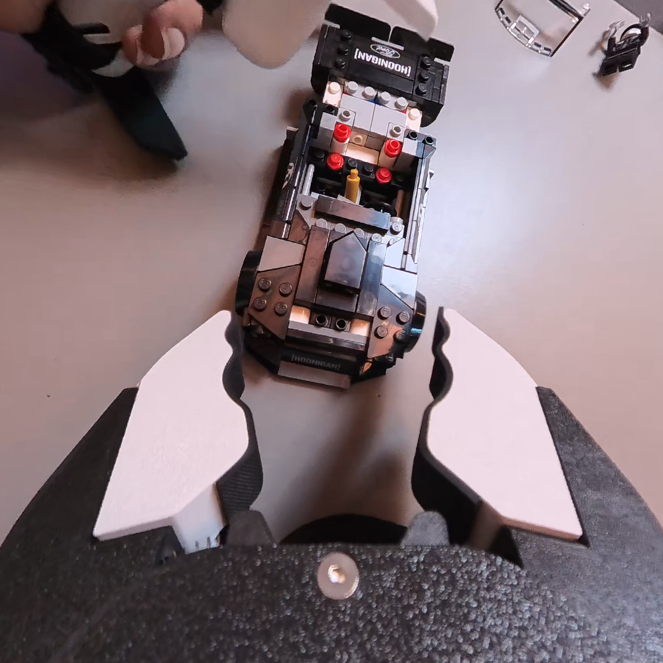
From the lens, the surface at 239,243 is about 6 inches away.
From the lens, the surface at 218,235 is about 6 inches away.
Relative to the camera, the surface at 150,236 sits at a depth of 6 inches.
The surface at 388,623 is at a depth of 2 inches.
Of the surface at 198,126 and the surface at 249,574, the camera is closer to the surface at 249,574.
